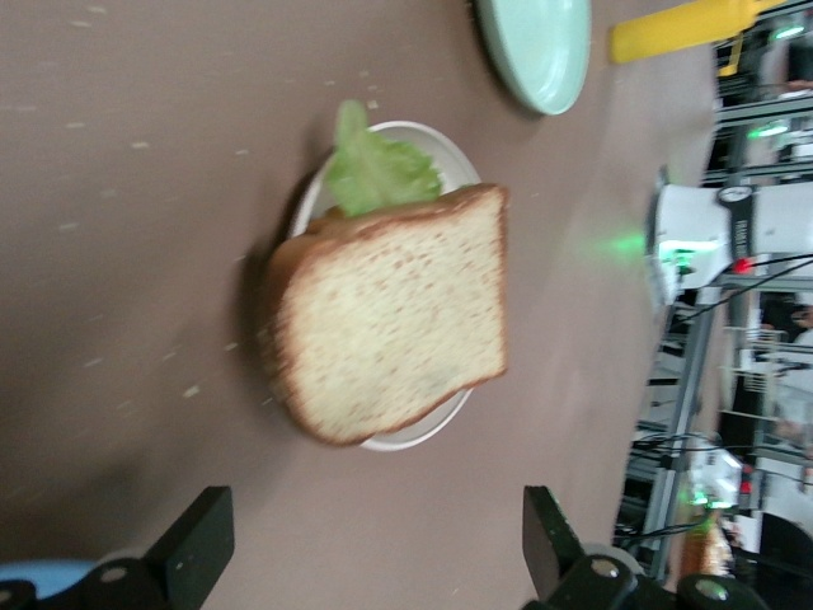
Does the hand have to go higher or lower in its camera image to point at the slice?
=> up
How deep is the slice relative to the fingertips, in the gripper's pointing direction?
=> 9 cm
